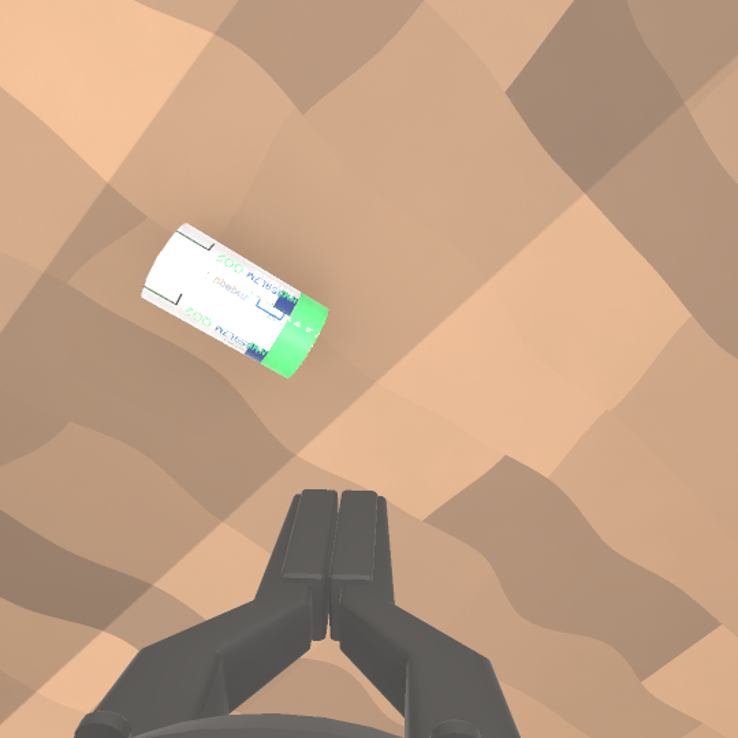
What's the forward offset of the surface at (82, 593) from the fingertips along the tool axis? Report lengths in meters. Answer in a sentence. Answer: Looking down the gripper's axis, the fingertips are behind the surface at (82, 593) by 0.086 m.
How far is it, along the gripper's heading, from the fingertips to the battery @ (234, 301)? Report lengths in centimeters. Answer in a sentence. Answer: The remaining forward travel before the fingers are even with the battery @ (234, 301) is 6.6 cm.
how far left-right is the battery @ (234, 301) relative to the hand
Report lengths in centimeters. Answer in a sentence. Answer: Relative to the jaws, the side-to-side position of the battery @ (234, 301) is 3.6 cm to the left.
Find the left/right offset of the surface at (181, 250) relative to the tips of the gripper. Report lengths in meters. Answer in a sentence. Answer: The side-to-side move that centers the gripper on the surface at (181, 250) is 0.050 m to the left.
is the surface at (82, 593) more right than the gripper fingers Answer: No
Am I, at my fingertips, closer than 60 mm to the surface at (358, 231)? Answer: No
